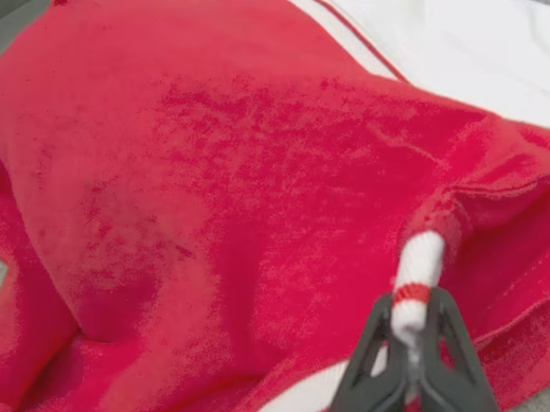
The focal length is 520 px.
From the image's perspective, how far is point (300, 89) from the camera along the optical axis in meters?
0.112

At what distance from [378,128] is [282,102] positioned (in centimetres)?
2.1

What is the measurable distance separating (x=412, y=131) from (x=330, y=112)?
0.018 metres

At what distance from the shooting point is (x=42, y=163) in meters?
0.126

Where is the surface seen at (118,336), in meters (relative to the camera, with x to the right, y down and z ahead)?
(-0.035, 0.030, 0.132)

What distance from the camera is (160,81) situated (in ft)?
0.385

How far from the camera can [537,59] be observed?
6.41 inches

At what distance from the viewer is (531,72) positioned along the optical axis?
0.160 meters

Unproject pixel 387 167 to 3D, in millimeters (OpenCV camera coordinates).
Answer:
(23, -8, 108)

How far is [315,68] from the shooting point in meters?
0.118

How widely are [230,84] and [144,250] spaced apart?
3.9 cm

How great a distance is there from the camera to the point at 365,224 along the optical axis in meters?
0.108

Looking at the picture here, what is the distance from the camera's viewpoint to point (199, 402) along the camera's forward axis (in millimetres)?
119

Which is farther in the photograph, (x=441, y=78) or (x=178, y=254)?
(x=441, y=78)

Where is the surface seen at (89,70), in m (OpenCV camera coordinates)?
(-0.039, -0.029, 0.125)

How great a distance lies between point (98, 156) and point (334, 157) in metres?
0.049

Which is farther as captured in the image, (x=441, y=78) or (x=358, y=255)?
(x=441, y=78)

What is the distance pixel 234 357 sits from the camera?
113 millimetres

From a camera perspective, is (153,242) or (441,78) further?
(441,78)

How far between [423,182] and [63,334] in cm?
9.5

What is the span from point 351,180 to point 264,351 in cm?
4.0
